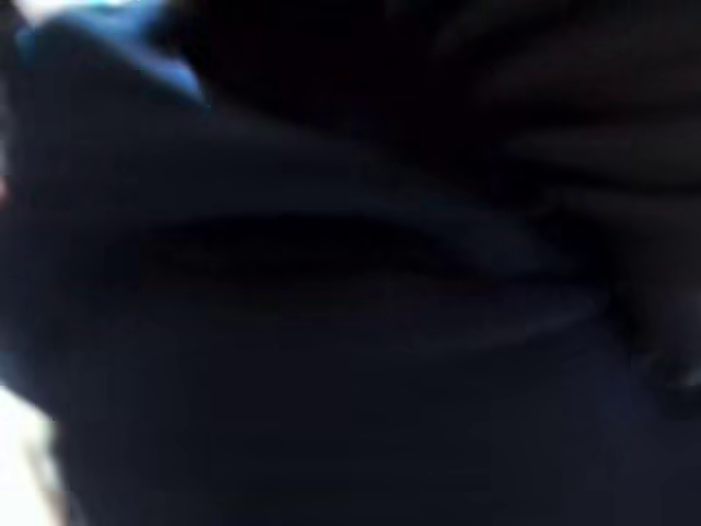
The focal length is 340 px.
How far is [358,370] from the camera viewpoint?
7.7cm

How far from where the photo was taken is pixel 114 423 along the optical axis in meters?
0.064

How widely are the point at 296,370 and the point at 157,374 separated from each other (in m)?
0.027

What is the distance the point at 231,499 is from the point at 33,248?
6.8 cm

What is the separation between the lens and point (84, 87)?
0.087 metres

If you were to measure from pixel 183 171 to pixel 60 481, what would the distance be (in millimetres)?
70

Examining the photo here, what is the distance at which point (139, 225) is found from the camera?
79mm

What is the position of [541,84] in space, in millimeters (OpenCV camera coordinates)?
(40, -43, 75)

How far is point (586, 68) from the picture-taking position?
0.070 meters

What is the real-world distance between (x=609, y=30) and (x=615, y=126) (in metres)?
0.019

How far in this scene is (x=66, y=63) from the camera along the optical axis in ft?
0.290

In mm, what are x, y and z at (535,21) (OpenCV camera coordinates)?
(39, -58, 76)

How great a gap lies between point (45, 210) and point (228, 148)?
0.043m

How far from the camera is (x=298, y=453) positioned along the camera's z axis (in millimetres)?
65

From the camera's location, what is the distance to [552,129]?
0.262 feet

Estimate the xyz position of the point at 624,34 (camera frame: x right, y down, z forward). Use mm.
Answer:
(51, -47, 65)

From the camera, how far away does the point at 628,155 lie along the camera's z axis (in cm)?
7.7

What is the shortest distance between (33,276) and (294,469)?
2.68 inches
